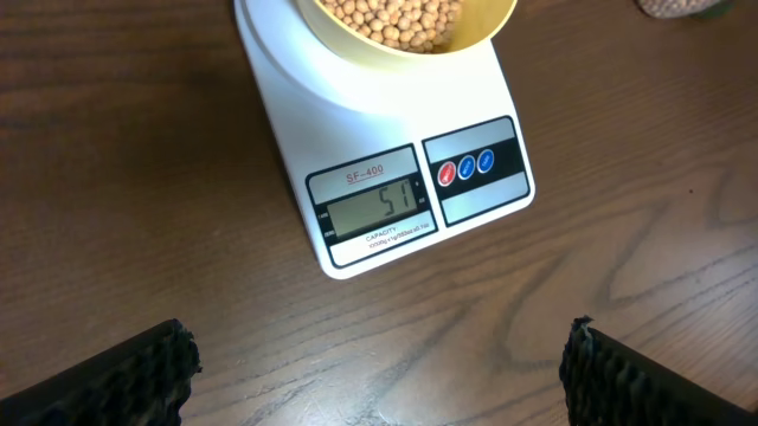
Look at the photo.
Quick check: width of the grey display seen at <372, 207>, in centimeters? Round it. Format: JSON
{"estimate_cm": 2}
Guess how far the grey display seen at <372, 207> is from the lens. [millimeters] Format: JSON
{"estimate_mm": 220}
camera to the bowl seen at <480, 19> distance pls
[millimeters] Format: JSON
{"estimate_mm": 202}
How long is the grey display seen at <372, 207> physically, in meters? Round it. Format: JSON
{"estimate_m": 0.05}
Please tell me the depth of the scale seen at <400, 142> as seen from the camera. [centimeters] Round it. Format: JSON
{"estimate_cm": 23}
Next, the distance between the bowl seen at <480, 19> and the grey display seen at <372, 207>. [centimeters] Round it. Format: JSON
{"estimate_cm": 12}
